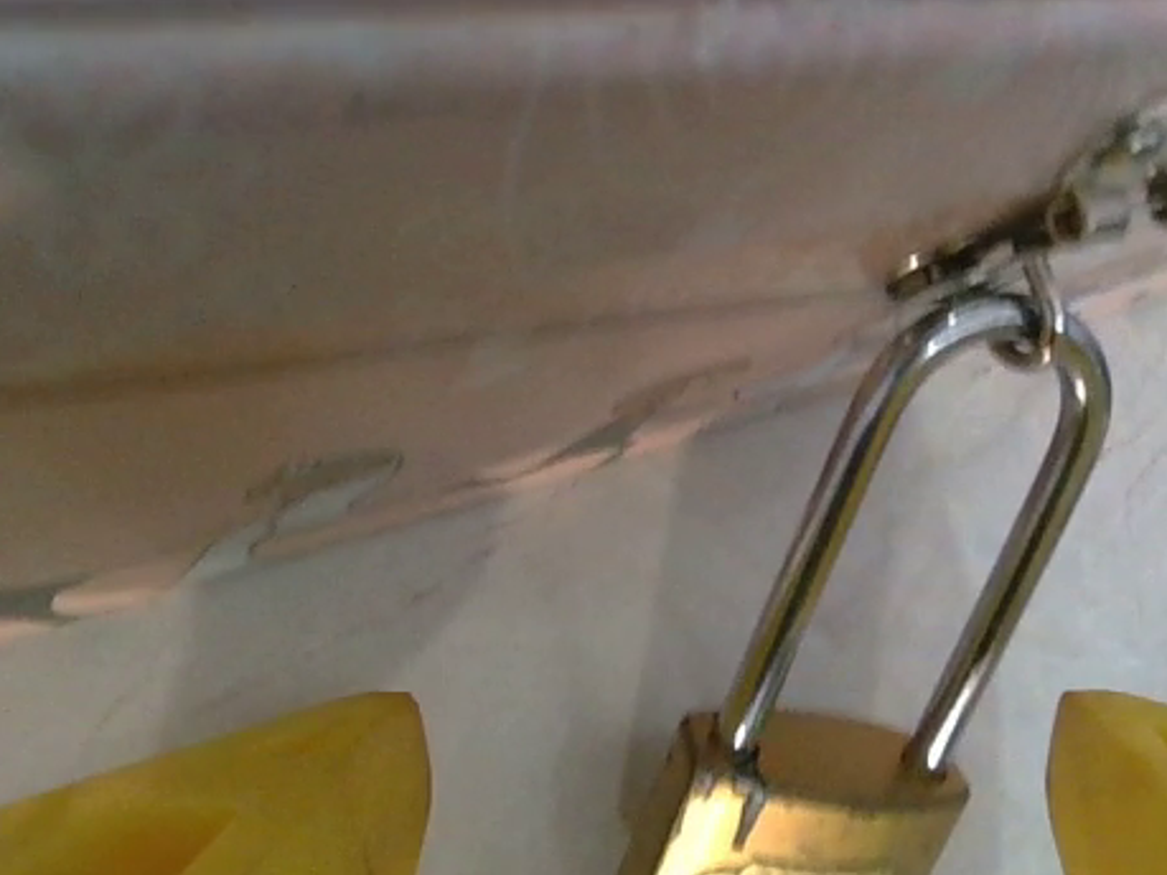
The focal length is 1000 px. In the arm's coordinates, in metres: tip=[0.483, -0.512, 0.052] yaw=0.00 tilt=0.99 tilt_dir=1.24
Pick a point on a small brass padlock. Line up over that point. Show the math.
Small brass padlock: pixel (784, 868)
Going straight down, the gripper lands at: (739, 747)
Gap right in the image ≈ 0.005 m
Gap up in the image ≈ -0.011 m
Image right, in the arm's axes = (cos(yaw), sin(yaw)) = (cos(0.00), sin(0.00)) = (1.000, 0.000)
Image up, in the arm's axes = (-sin(yaw), cos(yaw)) = (0.000, 1.000)
Move = gap right * image right + gap up * image up = 0.005 * (1.000, 0.000) + (-0.011) * (0.000, 1.000) = (0.005, -0.011) m
Target = tip + move = (0.483, -0.512) + (0.005, -0.011) = (0.488, -0.523) m
Distance to move = sqrt(0.005^2 + (-0.011)^2) = 0.012 m
Lined up before the move (within 0.02 m)? 0.012 < 0.02, so yes
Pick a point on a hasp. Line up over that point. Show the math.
Hasp: pixel (1153, 176)
Going straight down, the gripper lands at: (739, 747)
Gap right in the image ≈ 0.008 m
Gap up in the image ≈ 0.032 m
Image right, in the arm's axes = (cos(yaw), sin(yaw)) = (cos(0.00), sin(0.00)) = (1.000, 0.000)
Image up, in the arm's axes = (-sin(yaw), cos(yaw)) = (0.000, 1.000)
Move = gap right * image right + gap up * image up = 0.008 * (1.000, 0.000) + 0.032 * (0.000, 1.000) = (0.008, 0.032) m
Target = tip + move = (0.483, -0.512) + (0.008, 0.032) = (0.491, -0.480) m
Distance to move = sqrt(0.008^2 + 0.032^2) = 0.033 m
Lined up before the move (within 0.02 m)? 0.033 >= 0.02, so no
